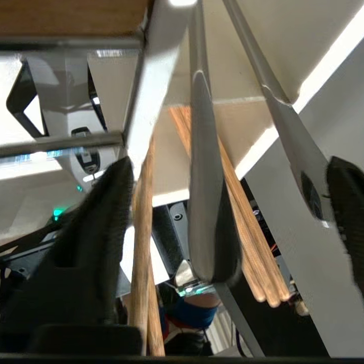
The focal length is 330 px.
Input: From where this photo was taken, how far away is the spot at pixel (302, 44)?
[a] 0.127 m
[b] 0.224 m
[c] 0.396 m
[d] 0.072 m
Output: a
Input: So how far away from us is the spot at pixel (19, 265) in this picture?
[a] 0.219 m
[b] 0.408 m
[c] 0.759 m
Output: b
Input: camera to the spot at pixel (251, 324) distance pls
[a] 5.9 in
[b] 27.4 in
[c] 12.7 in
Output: c
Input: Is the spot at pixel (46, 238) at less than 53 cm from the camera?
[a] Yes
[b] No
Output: a
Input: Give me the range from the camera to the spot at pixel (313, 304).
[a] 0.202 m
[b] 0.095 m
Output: a
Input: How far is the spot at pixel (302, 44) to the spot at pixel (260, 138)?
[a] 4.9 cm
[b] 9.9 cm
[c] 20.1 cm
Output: a
